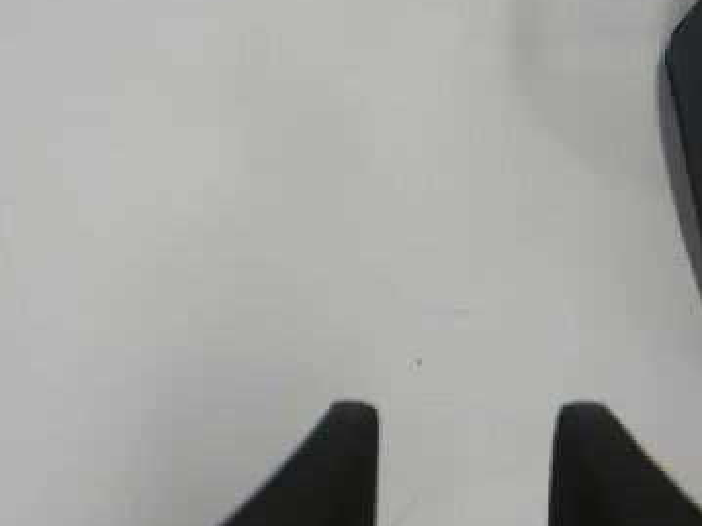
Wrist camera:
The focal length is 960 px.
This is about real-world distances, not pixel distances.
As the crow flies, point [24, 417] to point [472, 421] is 7.3 in.
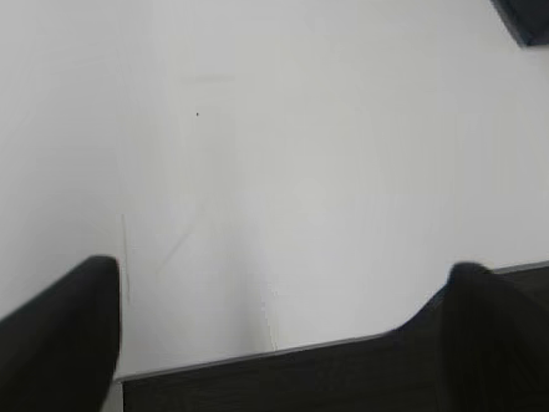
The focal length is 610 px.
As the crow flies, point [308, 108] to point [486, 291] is 13.2 in.
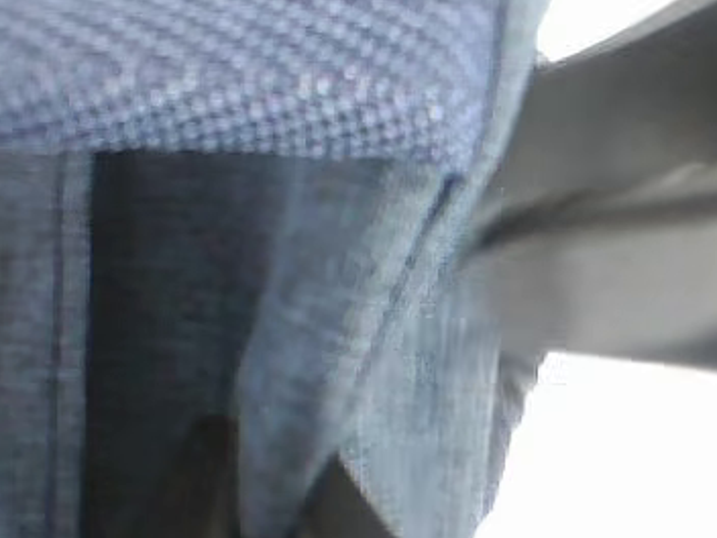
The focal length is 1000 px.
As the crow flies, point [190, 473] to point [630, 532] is 16.4 in.
